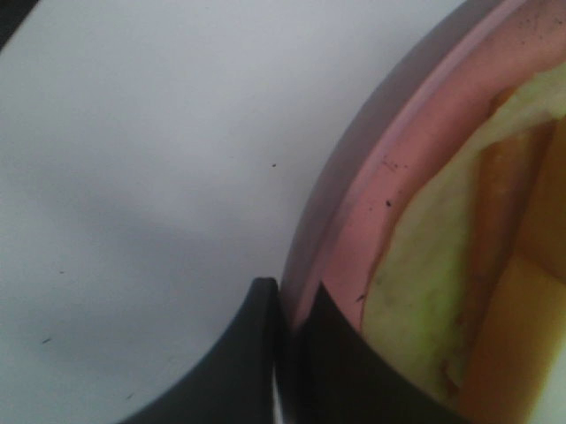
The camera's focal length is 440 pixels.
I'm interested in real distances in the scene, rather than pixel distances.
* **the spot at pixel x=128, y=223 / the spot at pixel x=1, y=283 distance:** 6.1 cm
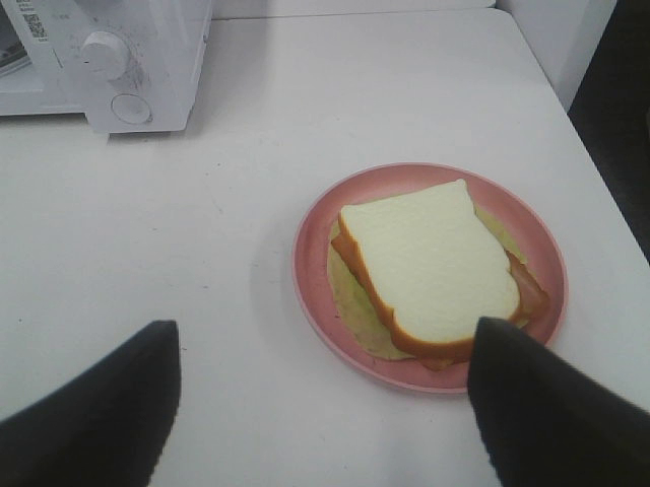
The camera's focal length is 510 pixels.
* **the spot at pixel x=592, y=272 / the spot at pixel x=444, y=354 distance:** 16.7 cm
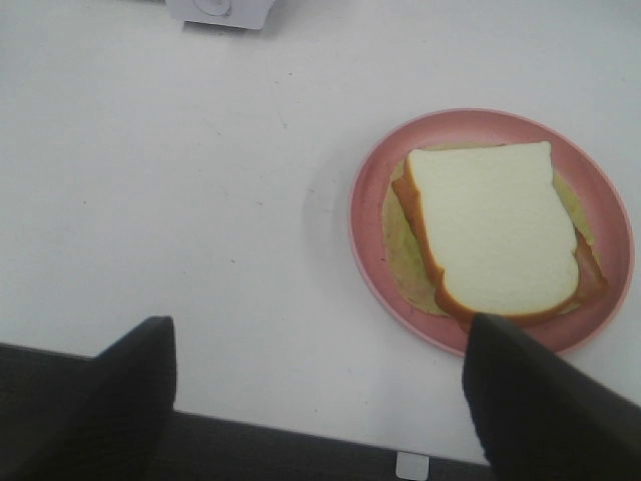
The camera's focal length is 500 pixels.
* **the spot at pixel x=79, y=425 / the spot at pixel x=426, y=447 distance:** 30.2 cm
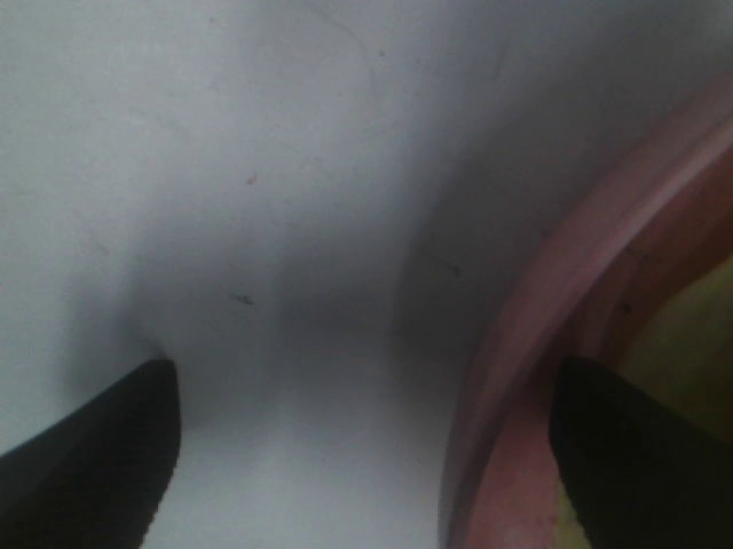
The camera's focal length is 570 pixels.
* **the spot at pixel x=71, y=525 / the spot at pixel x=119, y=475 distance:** 1.5 cm
